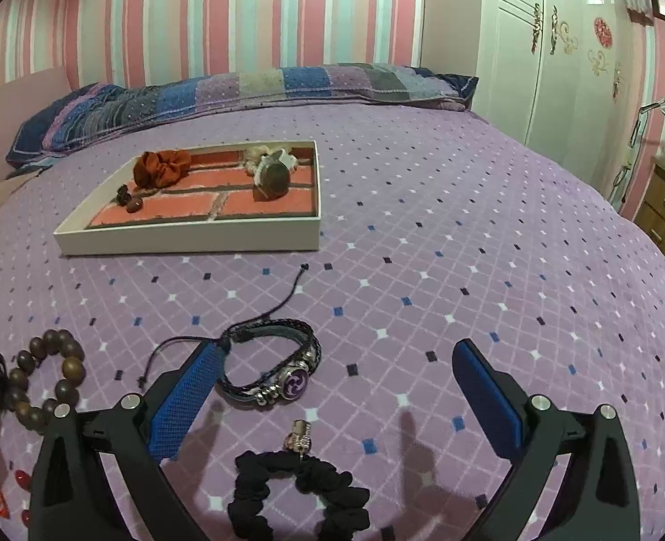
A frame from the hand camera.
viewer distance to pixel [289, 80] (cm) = 84.4
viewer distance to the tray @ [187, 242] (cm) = 24.0
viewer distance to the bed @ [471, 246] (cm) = 26.5
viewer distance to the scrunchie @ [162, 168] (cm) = 34.9
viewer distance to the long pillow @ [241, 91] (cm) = 81.8
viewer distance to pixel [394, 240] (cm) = 27.1
